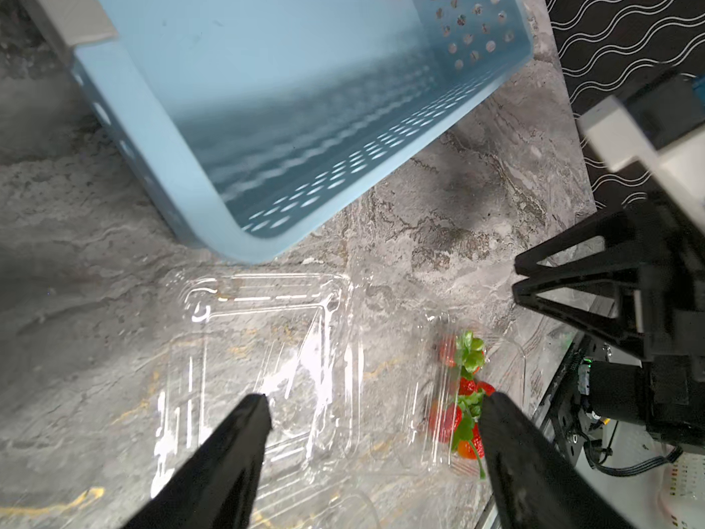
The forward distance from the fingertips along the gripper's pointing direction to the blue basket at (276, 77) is 16.0 centimeters.
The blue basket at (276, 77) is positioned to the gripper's left.
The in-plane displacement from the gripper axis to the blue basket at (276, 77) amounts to 6.2 centimeters to the left and 7.0 centimeters up.
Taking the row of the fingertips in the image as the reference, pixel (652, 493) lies below it.
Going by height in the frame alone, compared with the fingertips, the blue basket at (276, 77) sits higher.
